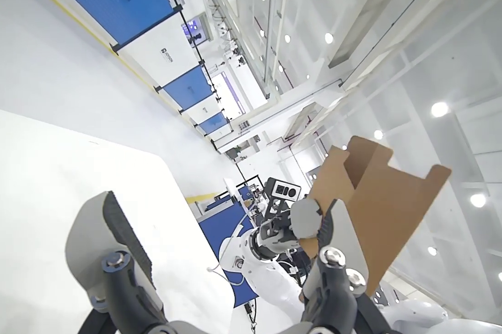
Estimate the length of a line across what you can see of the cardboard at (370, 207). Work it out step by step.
Physical size ~ 14.2 cm
Opposite edges: (317, 173), (412, 233)
Size in pixels = sqrt((412 - 317)**2 + (233 - 173)**2) = 112 px
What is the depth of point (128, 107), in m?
2.58
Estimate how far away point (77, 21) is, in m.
2.29
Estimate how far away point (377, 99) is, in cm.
471.9
